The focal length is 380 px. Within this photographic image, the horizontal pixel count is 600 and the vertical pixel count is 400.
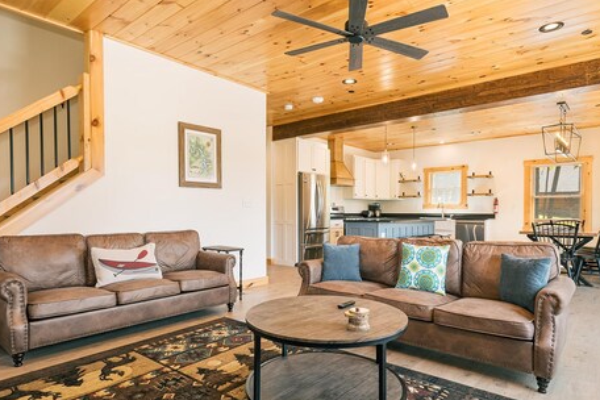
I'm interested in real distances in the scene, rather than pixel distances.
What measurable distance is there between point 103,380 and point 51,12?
3.27 metres

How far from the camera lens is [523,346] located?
7.97 ft

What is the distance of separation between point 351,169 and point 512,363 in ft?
22.1

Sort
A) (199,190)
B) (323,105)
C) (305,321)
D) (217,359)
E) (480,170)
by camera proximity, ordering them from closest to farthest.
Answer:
1. (305,321)
2. (217,359)
3. (199,190)
4. (323,105)
5. (480,170)

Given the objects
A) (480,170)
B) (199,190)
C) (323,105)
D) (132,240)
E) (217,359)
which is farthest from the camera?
(480,170)

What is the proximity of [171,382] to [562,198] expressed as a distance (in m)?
8.57

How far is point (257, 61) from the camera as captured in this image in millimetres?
4483

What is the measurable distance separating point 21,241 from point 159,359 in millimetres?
1696

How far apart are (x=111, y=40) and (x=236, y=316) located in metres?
3.21

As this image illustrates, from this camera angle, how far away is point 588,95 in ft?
18.1

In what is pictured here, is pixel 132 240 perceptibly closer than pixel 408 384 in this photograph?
No

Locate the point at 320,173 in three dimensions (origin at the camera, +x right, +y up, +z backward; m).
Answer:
(0.41, 0.54, -7.67)

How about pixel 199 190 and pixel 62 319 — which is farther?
pixel 199 190

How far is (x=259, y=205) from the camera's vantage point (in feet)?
18.6

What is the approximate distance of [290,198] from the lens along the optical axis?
23.8 feet

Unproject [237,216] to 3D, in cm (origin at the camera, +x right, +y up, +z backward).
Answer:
(-88, -23, -533)

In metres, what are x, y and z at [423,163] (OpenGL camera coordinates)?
(3.22, 0.94, -9.89)

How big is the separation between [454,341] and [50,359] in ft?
9.88

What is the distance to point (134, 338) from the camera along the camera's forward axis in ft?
10.9

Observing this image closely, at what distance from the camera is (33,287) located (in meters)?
3.28

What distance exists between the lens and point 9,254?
127 inches

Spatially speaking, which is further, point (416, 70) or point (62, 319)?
point (416, 70)

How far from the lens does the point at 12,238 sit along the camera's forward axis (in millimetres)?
3308
